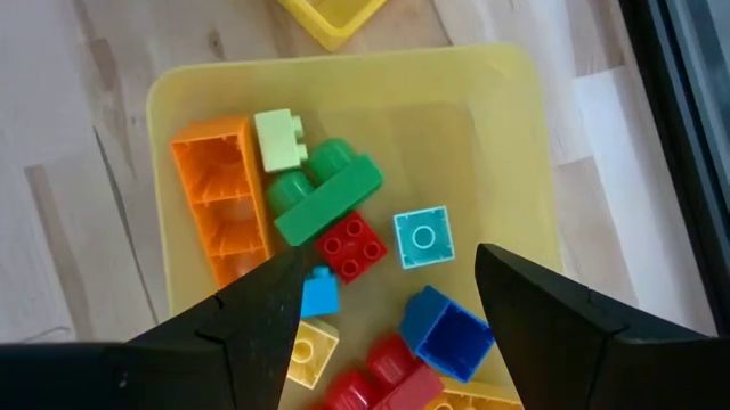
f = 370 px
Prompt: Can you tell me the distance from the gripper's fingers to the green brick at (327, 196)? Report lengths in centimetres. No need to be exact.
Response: Something like 10 centimetres.

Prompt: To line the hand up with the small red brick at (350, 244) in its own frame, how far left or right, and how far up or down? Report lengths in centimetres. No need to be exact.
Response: It's 2 centimetres left and 4 centimetres down.

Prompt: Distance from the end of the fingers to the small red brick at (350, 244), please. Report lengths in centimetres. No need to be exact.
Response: Roughly 11 centimetres.

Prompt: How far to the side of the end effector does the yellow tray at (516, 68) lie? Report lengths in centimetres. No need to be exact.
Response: 7 centimetres right, roughly.

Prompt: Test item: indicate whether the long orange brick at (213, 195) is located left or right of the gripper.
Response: Should be left.

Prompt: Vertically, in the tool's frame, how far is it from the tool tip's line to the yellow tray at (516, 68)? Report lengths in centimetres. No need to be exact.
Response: Shift 5 centimetres up to line up.

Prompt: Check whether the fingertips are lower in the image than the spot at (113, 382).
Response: No.

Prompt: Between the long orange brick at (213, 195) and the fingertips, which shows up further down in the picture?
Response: The fingertips are further down in the picture.

